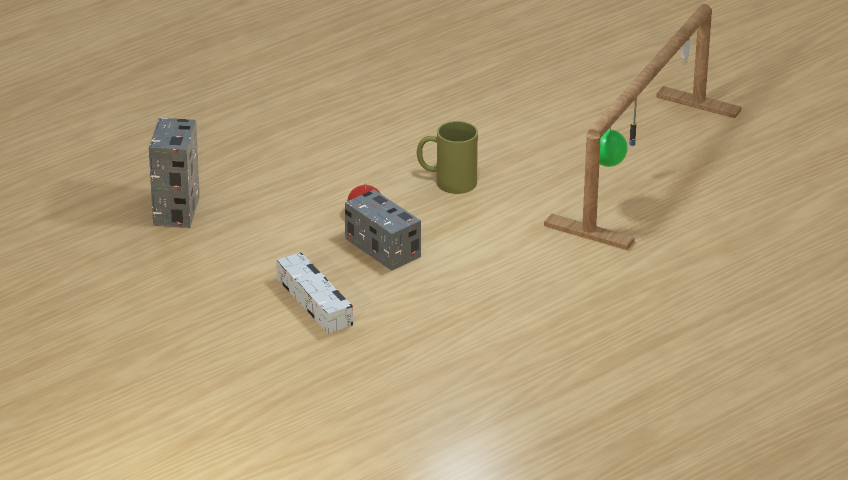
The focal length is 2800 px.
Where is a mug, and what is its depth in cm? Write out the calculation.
Pixel: (454, 156)
Edges: (447, 122), (447, 192)
Size in the image = 192 - 122 = 70 px
Physical size: about 12.5 cm
Depth = focal length * physical size / size in the image = 2800 * 12.5 / 70 = 500.0 cm
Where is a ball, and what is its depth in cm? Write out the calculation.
Pixel: (612, 148)
Edges: (613, 165), (614, 130)
Size in the image = sqrt((614 - 613)^2 + (165 - 130)^2) = 35 px
Physical size: about 6.1 cm
Depth = focal length * physical size / size in the image = 2800 * 6.1 / 35 = 488.0 cm
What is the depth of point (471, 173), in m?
4.995
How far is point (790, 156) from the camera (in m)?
5.117
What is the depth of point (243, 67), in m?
5.367
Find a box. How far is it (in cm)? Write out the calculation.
Pixel: (314, 292)
Edges: (302, 304), (327, 280)
Size in the image = sqrt((327 - 302)^2 + (304 - 280)^2) = 35 px
Physical size: about 5.9 cm
Depth = focal length * physical size / size in the image = 2800 * 5.9 / 35 = 472.0 cm
